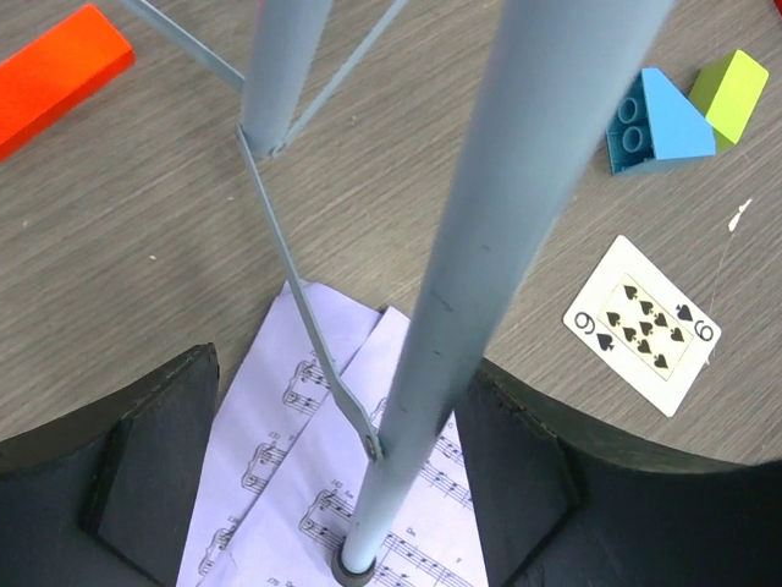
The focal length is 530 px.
Query: fingertips to the orange bar near (70, 61) under 40 cm? (Y/N)
Result: Y
Query: Teleop check — nudging the hand 40 cm forward, would it still be short of the green block near (732, 78)? (Y/N)
Result: N
Query: camera to the playing card near (649, 333) distance pls
Result: around 29.5 cm
